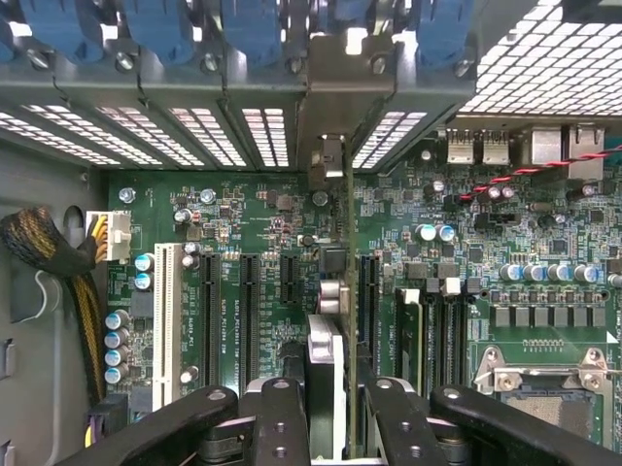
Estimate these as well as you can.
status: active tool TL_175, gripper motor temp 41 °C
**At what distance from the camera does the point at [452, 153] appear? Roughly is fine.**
Approx. 19 cm

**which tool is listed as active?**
The active tool is TL_175.

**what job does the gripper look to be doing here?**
inserting or removing an expansion card

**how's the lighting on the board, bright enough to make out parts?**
yes, bright enough

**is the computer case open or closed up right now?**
open, insides exposed

